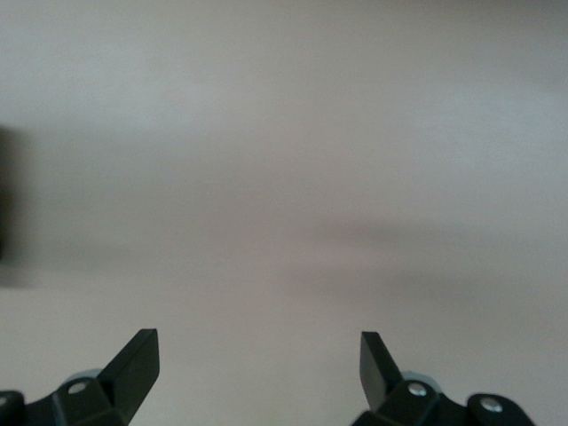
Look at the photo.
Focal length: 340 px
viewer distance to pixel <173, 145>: 50 cm
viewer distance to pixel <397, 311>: 56 cm
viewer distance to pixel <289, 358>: 57 cm
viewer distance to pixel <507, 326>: 57 cm
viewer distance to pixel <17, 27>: 47 cm
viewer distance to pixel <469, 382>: 58 cm
